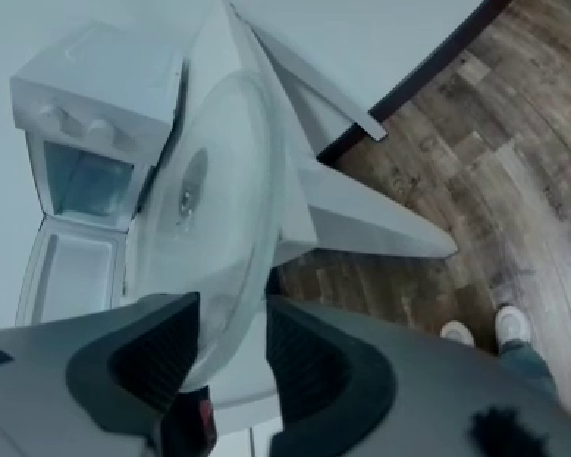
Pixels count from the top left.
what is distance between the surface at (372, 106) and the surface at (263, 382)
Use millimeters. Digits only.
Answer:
1180
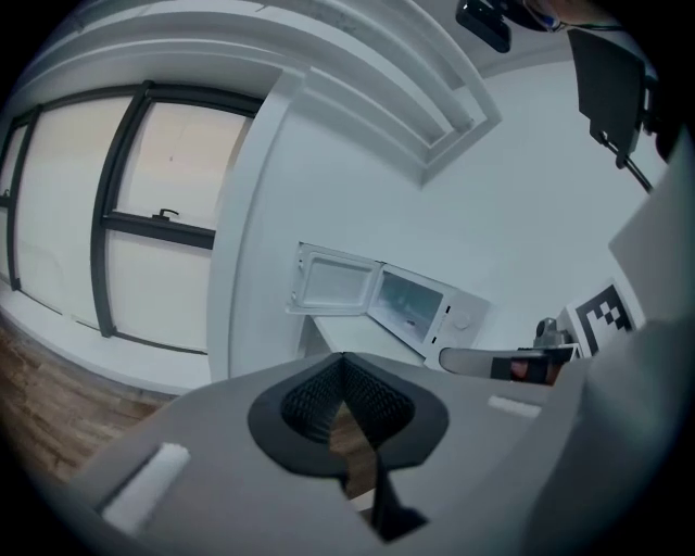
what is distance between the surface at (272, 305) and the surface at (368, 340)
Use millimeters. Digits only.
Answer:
493
